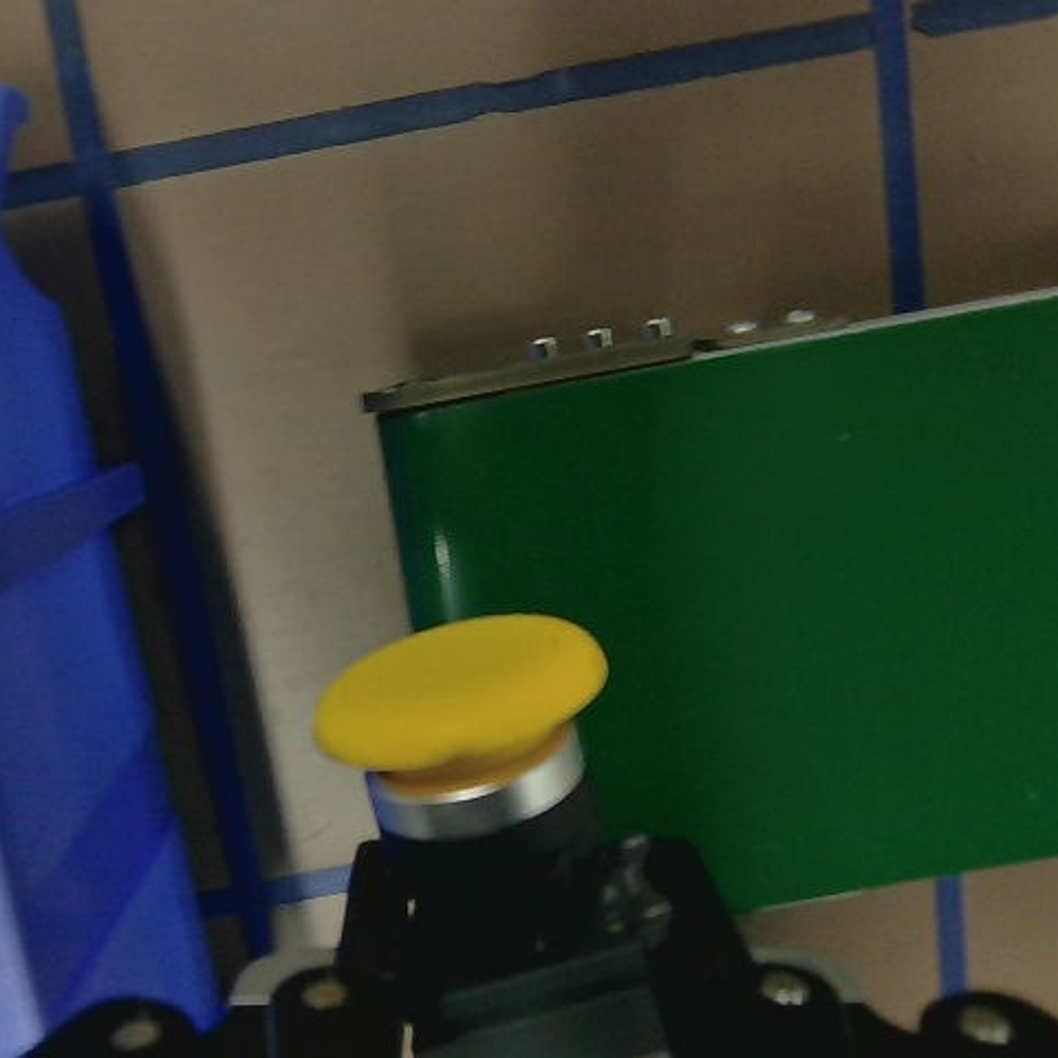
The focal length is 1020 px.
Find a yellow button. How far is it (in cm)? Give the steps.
Pixel: (472, 693)
Edge pixels: (315, 729), (606, 665)
Apparent size = √((606 − 315)² + (729 − 665)²) = 298 px
Actual size ≈ 4.2 cm
Distance = focal length × actual size ÷ apparent size = 1020 × 4.2 ÷ 298 = 14.4 cm
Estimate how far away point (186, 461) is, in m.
0.321
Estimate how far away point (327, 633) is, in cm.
33.3
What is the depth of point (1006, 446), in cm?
25.8
